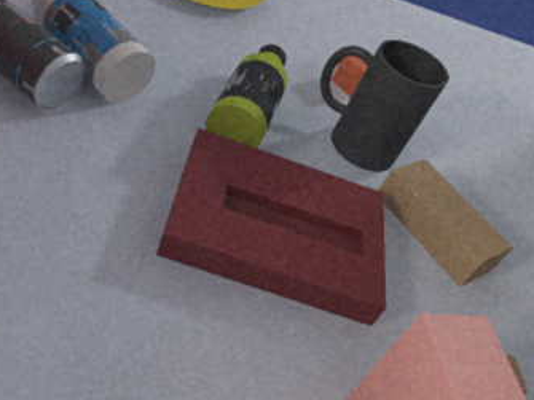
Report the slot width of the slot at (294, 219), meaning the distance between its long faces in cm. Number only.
3
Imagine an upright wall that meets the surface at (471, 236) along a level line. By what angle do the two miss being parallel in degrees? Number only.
89
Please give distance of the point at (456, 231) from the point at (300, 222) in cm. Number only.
13
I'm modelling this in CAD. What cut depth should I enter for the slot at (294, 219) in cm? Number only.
1
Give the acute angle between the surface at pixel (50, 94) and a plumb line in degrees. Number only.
0
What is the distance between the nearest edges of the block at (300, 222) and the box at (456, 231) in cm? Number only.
2
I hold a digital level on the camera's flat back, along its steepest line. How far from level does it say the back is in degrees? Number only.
48
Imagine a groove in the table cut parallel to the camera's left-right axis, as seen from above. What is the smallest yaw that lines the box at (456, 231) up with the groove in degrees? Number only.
54
